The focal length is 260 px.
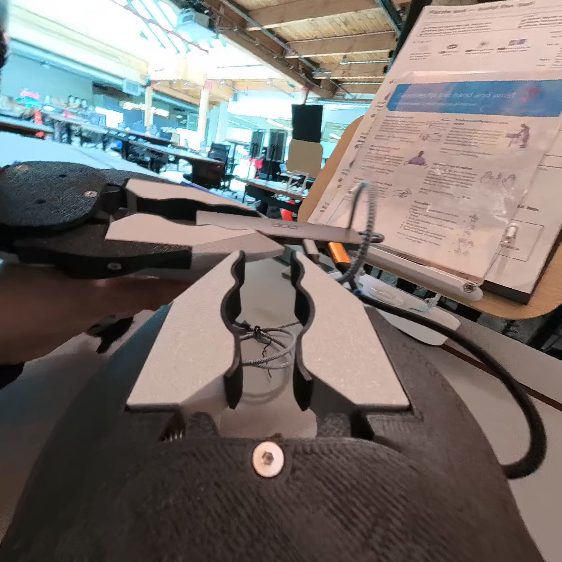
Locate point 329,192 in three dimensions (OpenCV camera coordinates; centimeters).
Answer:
(7.6, -14.4, 43.0)

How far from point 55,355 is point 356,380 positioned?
0.254 meters

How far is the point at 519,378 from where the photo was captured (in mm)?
361

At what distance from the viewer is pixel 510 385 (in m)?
0.330

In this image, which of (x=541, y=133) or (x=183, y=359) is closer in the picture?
(x=183, y=359)

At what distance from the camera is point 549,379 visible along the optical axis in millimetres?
378

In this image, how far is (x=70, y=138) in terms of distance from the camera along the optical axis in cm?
448.3

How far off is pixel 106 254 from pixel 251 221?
3.44 inches

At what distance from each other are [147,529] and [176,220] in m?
0.163

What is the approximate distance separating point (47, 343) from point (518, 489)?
1.126ft

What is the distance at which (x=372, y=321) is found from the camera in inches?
3.50

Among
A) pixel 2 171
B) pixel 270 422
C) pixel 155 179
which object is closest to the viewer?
pixel 2 171

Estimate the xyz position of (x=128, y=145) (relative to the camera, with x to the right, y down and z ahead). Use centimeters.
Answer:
(-251.6, -220.3, 410.1)

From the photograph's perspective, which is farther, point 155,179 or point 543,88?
point 543,88

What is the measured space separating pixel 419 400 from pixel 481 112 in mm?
459

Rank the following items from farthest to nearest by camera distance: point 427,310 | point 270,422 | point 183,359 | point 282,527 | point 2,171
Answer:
point 427,310
point 270,422
point 2,171
point 183,359
point 282,527

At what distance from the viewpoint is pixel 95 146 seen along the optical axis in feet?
15.297

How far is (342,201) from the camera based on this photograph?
0.413 meters

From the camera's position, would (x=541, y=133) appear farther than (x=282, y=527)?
Yes

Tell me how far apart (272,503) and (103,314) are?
14.9 cm

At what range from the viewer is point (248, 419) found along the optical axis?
0.205 metres

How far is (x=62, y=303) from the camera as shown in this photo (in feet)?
0.439

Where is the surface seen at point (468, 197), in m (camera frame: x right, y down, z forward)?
(0.236, -0.106, 0.346)
